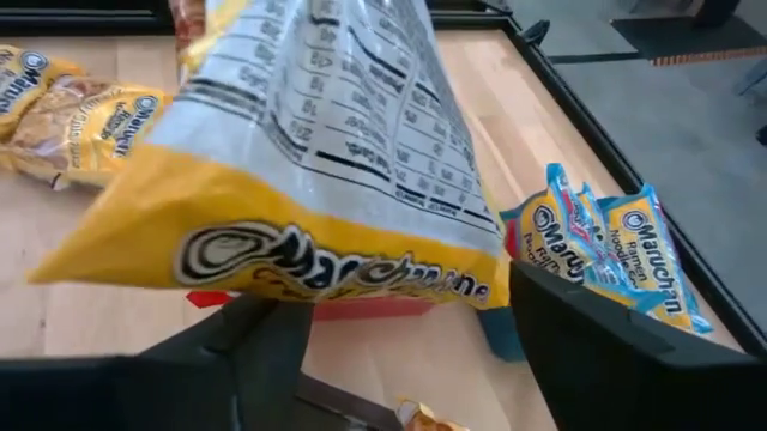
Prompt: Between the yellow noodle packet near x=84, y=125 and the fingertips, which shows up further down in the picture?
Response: the fingertips

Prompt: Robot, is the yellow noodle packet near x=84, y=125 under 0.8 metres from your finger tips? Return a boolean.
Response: true

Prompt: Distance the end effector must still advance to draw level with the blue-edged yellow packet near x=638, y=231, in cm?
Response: roughly 22.9 centimetres

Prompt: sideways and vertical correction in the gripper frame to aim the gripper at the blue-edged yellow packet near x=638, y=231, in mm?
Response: right by 224 millimetres and down by 82 millimetres

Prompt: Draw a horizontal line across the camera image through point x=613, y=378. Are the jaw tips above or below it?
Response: above

